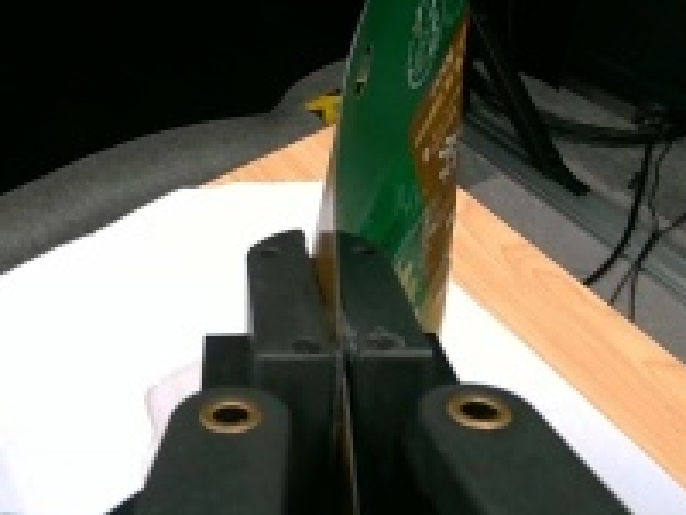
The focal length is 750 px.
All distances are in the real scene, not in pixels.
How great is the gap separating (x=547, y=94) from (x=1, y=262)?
124.6 centimetres

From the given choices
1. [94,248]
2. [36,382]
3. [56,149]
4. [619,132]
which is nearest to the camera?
[36,382]

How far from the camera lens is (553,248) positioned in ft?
4.743

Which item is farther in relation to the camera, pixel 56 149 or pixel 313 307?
pixel 56 149

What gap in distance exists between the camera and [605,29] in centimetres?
164.0

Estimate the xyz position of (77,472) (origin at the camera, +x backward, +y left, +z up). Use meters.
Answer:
(-0.411, 0.152, -0.122)

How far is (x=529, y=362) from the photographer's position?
45.9 centimetres

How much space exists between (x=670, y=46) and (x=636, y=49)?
0.069 meters

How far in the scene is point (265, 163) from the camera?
61.2 cm

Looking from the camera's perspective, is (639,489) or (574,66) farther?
(574,66)

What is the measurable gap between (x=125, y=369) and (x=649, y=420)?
0.311 meters

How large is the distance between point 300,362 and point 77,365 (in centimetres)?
42.0

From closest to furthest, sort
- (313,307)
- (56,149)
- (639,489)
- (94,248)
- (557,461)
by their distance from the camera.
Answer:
(557,461) < (313,307) < (639,489) < (94,248) < (56,149)

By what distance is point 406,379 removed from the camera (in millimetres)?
79

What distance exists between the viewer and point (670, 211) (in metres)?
1.497

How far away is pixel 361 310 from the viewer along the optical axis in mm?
87

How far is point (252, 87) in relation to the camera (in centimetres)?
165.7

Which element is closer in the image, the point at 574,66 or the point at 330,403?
the point at 330,403

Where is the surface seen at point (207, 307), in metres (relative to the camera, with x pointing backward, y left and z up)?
(-0.495, 0.092, -0.033)

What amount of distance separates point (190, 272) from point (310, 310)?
439 mm

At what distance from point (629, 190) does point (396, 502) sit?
1570mm

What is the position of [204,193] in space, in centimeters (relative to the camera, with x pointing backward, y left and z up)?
(-57.2, 10.9, 4.9)

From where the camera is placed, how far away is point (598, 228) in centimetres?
147.6
